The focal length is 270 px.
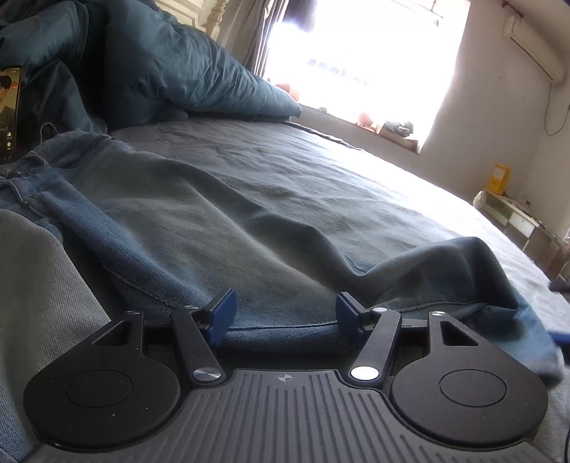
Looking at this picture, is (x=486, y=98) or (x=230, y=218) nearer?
(x=230, y=218)

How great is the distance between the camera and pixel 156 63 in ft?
1.266

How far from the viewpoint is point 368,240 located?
0.329 meters

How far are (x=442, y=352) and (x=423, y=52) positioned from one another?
249.6 centimetres

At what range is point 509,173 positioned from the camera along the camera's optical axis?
5.095 ft

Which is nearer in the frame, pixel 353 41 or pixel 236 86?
pixel 236 86

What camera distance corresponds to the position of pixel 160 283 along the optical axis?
0.429ft

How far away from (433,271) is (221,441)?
0.205 metres

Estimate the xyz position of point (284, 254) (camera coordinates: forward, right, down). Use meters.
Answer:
(0.205, -0.002, 0.018)

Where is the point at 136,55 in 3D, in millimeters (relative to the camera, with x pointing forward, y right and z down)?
(345, -274, -320)

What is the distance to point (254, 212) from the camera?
23.4cm

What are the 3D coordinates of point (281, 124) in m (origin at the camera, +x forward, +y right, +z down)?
(1.125, -0.023, -0.482)

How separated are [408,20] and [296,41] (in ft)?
3.371

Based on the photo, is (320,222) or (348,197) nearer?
(320,222)

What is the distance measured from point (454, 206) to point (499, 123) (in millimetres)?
1522

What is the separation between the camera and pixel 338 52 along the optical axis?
5.976ft

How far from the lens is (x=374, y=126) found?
80.72 inches

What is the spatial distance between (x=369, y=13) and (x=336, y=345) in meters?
2.491

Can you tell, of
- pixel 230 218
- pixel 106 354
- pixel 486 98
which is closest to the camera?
pixel 106 354

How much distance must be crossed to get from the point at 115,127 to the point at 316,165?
45.4 centimetres

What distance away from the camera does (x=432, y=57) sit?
1.647m

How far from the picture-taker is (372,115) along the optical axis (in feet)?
6.694

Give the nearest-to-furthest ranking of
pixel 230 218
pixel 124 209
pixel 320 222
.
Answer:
1. pixel 124 209
2. pixel 230 218
3. pixel 320 222
